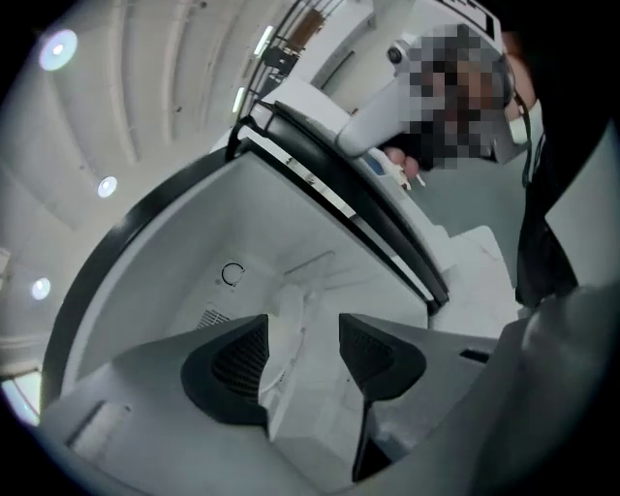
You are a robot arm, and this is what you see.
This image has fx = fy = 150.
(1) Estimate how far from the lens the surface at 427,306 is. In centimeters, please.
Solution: Around 27.5 cm.
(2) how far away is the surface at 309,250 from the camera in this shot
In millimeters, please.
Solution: Around 212 mm.
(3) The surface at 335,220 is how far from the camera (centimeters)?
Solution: Around 16.6 cm.
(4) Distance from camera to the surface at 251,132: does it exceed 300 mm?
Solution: No.
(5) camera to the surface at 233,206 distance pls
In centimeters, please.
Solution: Around 17.0 cm.
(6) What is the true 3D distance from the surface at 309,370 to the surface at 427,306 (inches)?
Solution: Around 12.2 in.
